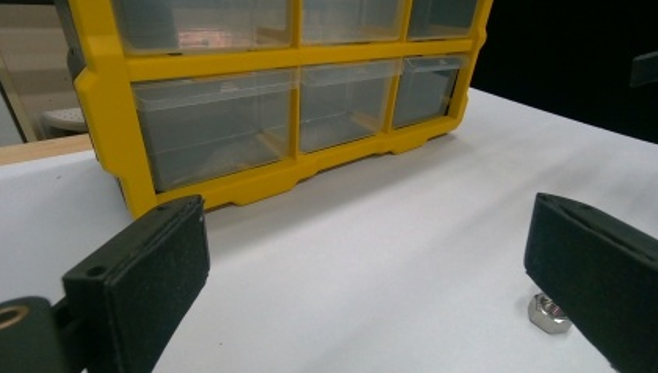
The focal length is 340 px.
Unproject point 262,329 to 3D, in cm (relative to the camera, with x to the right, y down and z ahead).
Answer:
(-3.6, 7.8, 18.5)

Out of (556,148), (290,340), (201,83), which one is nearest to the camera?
(290,340)

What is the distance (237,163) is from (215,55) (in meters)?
0.086

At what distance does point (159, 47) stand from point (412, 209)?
0.222 m

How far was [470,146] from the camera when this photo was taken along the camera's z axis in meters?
0.419

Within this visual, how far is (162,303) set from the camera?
71mm

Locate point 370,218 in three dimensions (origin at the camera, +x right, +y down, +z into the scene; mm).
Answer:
(34, 26, 280)

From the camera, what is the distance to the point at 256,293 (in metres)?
0.206

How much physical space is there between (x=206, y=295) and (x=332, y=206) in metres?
0.126

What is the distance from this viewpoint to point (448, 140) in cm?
43.4

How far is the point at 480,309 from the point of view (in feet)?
0.684

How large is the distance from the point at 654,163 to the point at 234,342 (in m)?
0.521

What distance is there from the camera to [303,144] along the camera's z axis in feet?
1.018

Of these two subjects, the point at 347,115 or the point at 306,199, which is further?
the point at 347,115

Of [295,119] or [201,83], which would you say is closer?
[201,83]

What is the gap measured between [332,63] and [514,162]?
0.816ft

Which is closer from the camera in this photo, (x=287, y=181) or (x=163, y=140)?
(x=163, y=140)

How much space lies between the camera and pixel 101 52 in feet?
0.573

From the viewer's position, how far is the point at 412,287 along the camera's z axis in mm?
220

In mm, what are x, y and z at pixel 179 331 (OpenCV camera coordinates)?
(-79, 77, 180)

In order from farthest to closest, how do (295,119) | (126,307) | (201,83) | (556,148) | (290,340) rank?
(556,148) > (295,119) > (201,83) > (290,340) > (126,307)

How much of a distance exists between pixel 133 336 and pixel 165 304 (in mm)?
10

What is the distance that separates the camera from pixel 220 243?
0.790 feet
